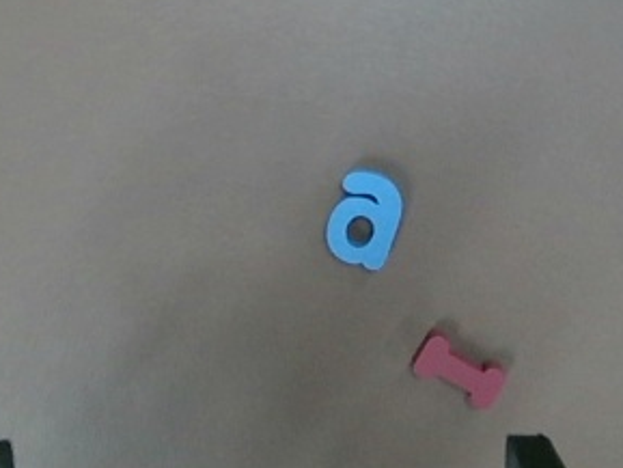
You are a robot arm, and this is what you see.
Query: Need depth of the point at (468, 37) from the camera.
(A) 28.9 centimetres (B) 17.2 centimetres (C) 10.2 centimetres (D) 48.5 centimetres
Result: A
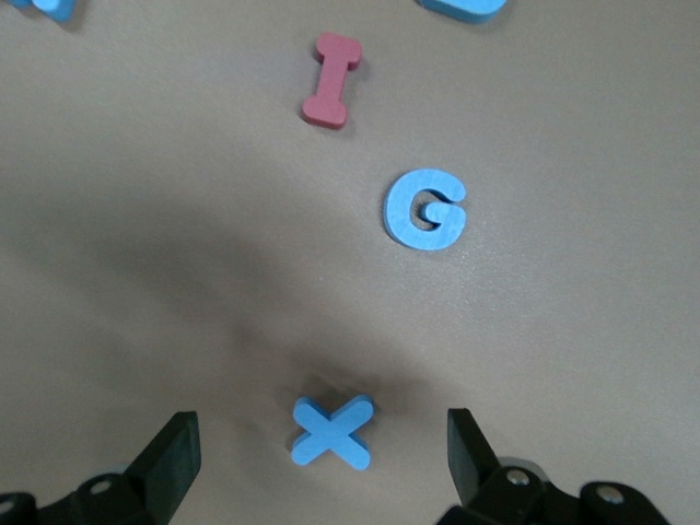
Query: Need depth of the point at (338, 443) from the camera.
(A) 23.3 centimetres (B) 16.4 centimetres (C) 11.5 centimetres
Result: B
